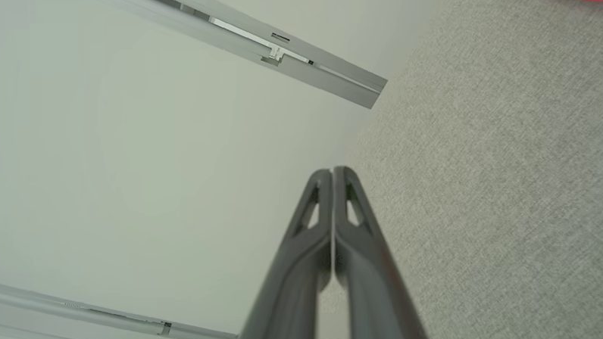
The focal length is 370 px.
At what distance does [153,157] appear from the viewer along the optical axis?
88.9cm

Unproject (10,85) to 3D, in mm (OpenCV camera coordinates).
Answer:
(-608, -177, 784)

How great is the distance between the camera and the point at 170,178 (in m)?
0.93

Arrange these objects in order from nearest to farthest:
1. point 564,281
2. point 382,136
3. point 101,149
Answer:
point 564,281, point 382,136, point 101,149

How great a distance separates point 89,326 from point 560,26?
4.738 ft

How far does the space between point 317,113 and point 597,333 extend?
69.5cm

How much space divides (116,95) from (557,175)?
32.27 inches

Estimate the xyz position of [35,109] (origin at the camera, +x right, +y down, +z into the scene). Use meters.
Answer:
(-0.572, -0.131, 0.815)

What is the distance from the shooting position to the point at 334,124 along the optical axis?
2.716 ft

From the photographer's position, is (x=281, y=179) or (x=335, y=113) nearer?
(x=335, y=113)

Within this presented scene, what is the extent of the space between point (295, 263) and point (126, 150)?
900 millimetres

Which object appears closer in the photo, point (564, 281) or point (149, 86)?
point (564, 281)

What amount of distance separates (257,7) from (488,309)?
0.64m

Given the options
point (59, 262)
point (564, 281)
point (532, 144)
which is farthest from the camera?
point (59, 262)

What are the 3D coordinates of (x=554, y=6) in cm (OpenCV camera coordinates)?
(15.6, -10.0, 21.2)

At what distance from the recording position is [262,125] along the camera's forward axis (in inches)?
32.74

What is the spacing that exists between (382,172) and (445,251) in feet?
0.43

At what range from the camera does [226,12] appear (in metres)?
0.69

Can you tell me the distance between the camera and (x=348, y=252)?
0.254 feet

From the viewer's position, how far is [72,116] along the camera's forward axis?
82.7 centimetres

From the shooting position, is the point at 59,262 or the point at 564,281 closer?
the point at 564,281

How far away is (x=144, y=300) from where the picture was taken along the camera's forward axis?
121.0cm

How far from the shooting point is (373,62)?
73.8cm
